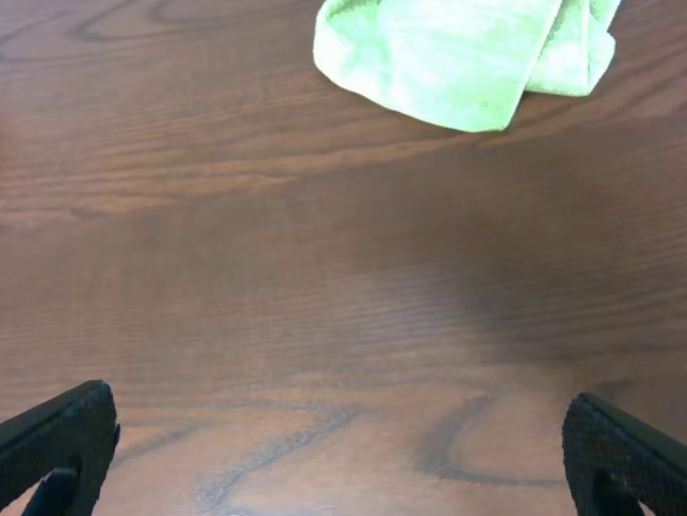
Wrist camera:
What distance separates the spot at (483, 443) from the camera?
0.271 m
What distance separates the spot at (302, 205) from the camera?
0.358 m
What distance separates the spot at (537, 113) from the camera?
0.352 m
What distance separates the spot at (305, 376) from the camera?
0.306 m
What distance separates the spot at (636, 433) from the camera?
0.076 m
